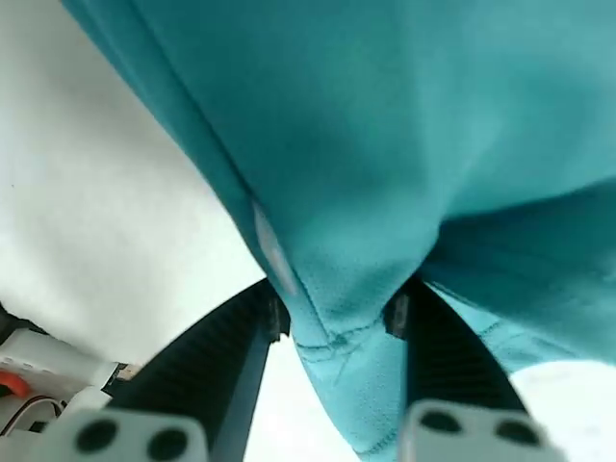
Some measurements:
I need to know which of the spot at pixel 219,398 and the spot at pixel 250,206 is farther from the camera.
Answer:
the spot at pixel 250,206
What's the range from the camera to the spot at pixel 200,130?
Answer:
4.5 in
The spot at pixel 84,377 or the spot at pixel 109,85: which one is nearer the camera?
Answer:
the spot at pixel 109,85
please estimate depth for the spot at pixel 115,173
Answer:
5.4 in
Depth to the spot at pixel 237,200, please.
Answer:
4.9 in
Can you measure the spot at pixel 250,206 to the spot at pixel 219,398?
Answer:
2.2 in
